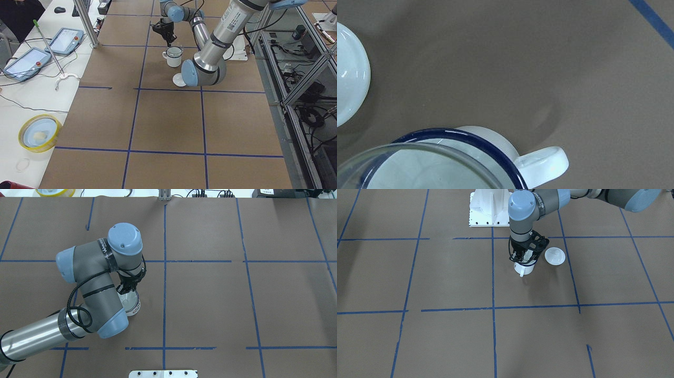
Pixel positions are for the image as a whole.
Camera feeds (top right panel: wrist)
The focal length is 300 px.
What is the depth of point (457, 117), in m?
0.275
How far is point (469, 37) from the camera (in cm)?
27.7
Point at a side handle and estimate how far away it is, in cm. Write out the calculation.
Pixel: (544, 165)
Edge pixels: (537, 150), (550, 181)
Span in pixels = √((550 - 537)² + (181 - 150)²) = 34 px
True span ≈ 2.2 cm
Depth = focal length · true span / span in pixels = 300 · 2.2 / 34 = 19.4 cm
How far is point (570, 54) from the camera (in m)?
0.265
